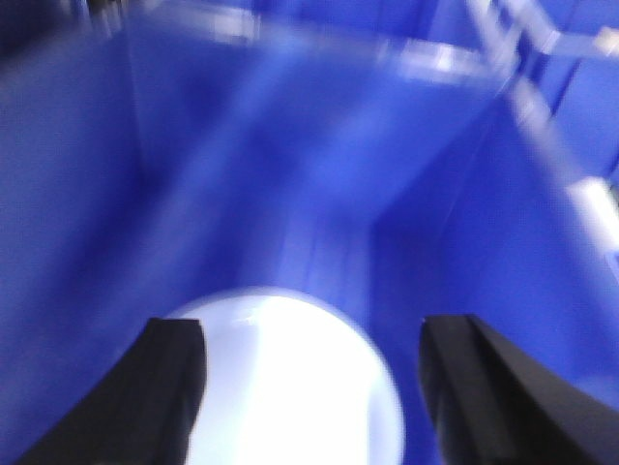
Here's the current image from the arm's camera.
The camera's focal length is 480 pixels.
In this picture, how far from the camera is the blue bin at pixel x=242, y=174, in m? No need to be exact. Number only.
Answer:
0.46
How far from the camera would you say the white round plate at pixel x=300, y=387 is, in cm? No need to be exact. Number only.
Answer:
34
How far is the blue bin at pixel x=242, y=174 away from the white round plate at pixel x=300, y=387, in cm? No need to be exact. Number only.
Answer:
21
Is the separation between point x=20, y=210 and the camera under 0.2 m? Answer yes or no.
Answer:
no
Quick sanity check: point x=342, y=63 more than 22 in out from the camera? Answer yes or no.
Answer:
no
